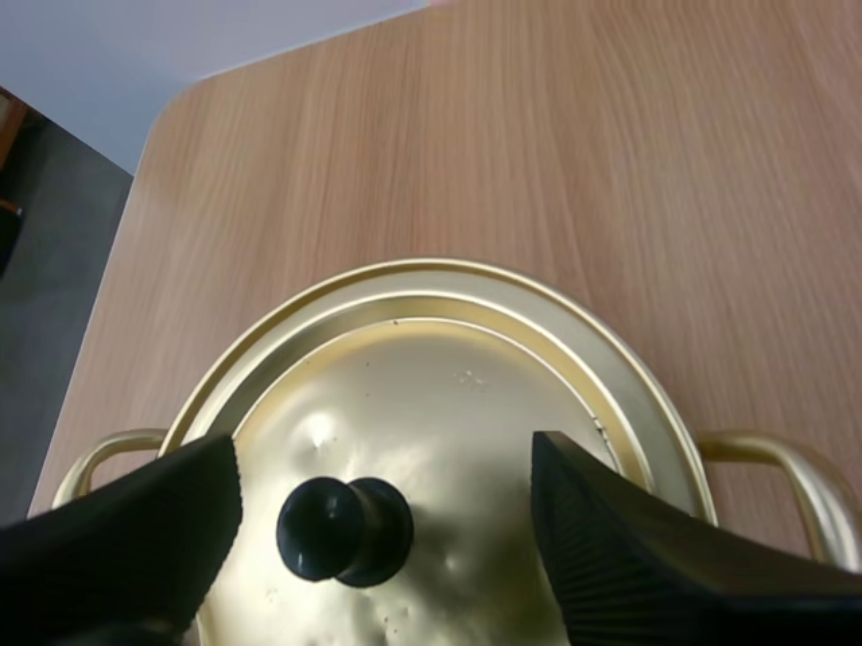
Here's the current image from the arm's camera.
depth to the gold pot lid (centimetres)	15.5
